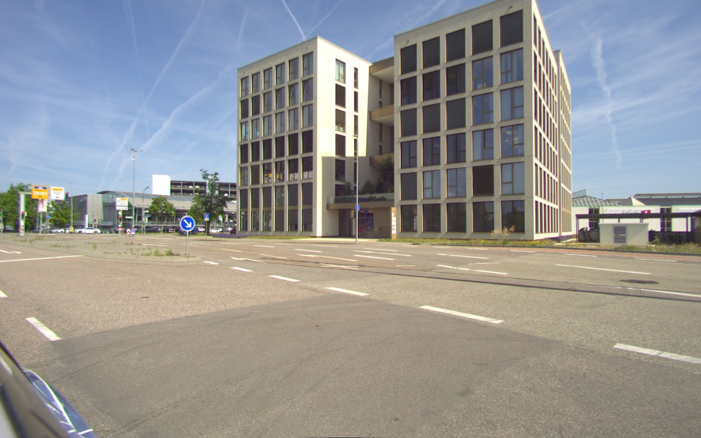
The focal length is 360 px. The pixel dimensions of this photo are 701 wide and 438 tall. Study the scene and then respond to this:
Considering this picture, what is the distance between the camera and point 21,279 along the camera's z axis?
11.7 meters

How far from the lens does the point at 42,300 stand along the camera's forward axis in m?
7.72

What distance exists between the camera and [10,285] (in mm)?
10221

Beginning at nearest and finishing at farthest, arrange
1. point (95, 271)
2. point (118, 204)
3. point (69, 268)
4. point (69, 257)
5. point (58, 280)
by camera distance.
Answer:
point (58, 280) < point (95, 271) < point (69, 268) < point (69, 257) < point (118, 204)

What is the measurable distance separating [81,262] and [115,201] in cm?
4713

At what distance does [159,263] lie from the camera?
51.3 feet

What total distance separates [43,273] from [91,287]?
5.52 meters

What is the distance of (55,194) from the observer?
169ft

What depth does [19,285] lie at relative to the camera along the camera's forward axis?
1017 cm

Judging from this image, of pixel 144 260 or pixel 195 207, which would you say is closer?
pixel 144 260

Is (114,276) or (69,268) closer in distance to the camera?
(114,276)

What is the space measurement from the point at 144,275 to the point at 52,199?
171 ft

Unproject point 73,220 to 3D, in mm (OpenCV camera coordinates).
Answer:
(-56227, 613, 75442)

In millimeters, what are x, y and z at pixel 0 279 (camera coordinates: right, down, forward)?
(-10994, 1919, 11619)

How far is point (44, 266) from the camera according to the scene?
51.2ft

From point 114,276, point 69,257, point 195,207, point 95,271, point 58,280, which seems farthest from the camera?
point 195,207

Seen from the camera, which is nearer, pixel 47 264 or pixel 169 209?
pixel 47 264

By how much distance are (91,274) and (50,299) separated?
16.3ft

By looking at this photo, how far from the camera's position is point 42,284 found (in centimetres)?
1024

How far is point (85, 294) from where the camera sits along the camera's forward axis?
27.9ft

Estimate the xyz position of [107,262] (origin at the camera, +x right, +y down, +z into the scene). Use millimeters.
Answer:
(-10926, 1994, 16780)

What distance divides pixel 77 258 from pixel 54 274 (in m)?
7.72

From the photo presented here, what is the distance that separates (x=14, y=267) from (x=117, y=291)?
1058 centimetres
